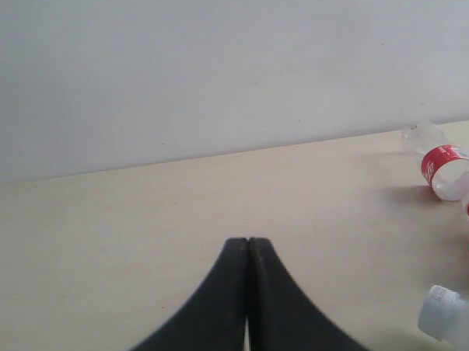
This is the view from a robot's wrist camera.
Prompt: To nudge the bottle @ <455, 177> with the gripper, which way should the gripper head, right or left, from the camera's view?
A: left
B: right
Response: B

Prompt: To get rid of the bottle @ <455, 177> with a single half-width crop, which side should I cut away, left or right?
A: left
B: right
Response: B

